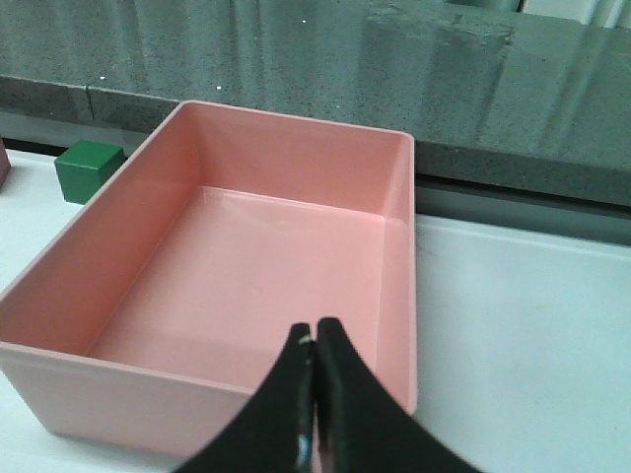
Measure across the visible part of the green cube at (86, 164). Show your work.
Actual span ~ 6.6 cm
Edge pixels: (62, 189), (107, 144)
Span in the image = sqrt((107 - 62)**2 + (189 - 144)**2) = 64 px
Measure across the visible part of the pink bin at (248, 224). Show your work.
Actual span ~ 25.2 cm
Edge pixels: (18, 278), (413, 278)
Span in the image = 413 - 18 = 395 px
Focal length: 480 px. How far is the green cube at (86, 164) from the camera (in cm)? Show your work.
Distance = focal length * actual span / span in the image = 480 * 6.6 / 64 = 49.5 cm
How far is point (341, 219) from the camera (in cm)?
52.8
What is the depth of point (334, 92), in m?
0.58
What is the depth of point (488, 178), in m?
0.51
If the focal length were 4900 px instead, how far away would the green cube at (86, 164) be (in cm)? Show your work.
Distance = focal length * actual span / span in the image = 4900 * 6.6 / 64 = 505.3 cm
